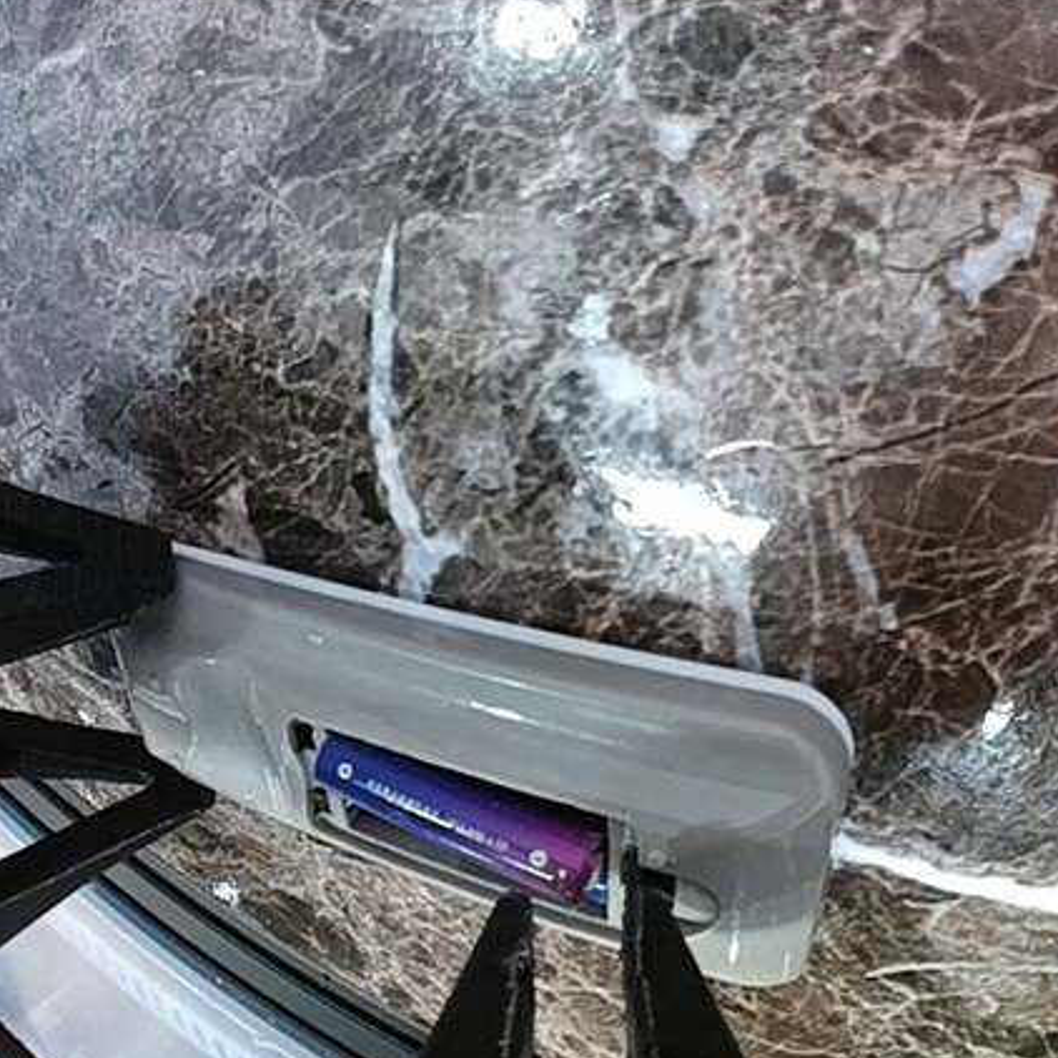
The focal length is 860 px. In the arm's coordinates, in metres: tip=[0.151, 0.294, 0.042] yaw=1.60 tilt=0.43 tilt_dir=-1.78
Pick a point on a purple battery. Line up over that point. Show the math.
Purple battery: pixel (540, 846)
Spot straight below the gripper: (622, 855)
Offset right in the image ≈ -0.011 m
Offset up in the image ≈ -0.001 m
Image right, in the arm's axes = (cos(yaw), sin(yaw)) = (cos(1.60), sin(1.60)) = (-0.029, 1.000)
Image up, in the arm's axes = (-sin(yaw), cos(yaw)) = (-1.000, -0.029)
Move = offset right * image right + offset up * image up = -0.011 * (-0.029, 1.000) + (-0.001) * (-1.000, -0.029) = (0.001, -0.011) m
New position = tip + move = (0.151, 0.294) + (0.001, -0.011) = (0.152, 0.283) m
Distance to move = sqrt(0.001^2 + (-0.011)^2) = 0.011 m
Already lined up (within 0.02 m)? 0.011 < 0.02, so yes
